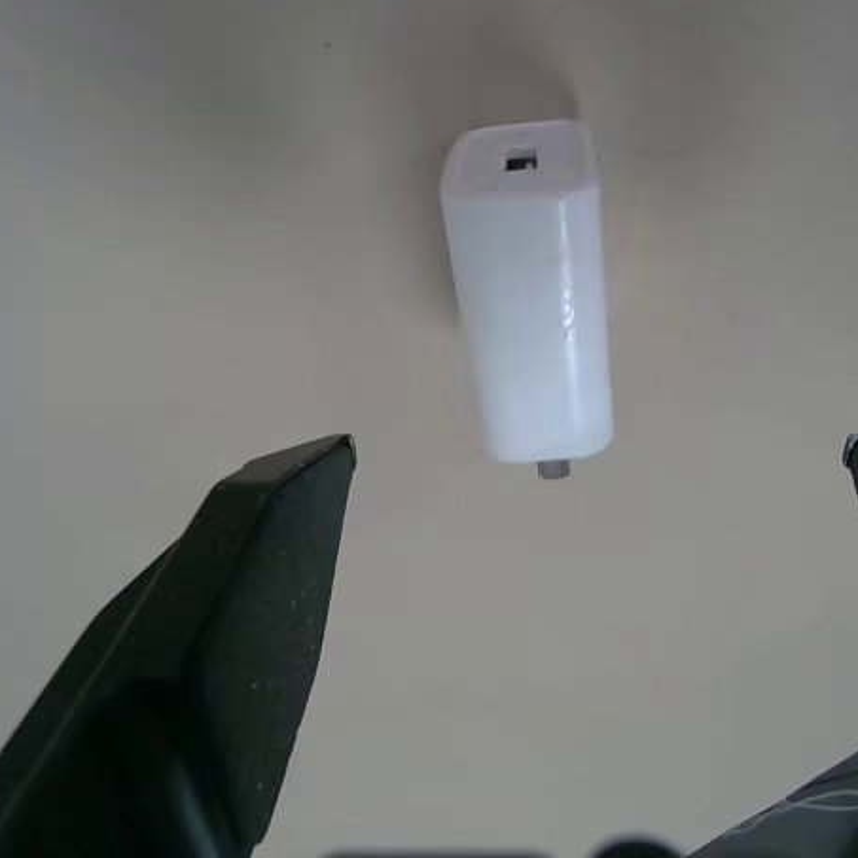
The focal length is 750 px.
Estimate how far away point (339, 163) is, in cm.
13.1
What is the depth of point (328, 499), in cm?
9.4
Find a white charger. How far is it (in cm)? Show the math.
Position in the image: (521, 184)
Edges: (459, 307), (602, 294)
Span in the image = √((602 - 459)² + (307 - 294)²) = 144 px
Physical span ≈ 2.4 cm
Depth = focal length · physical span / span in the image = 750 · 2.4 / 144 = 12.5 cm
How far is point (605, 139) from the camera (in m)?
0.129
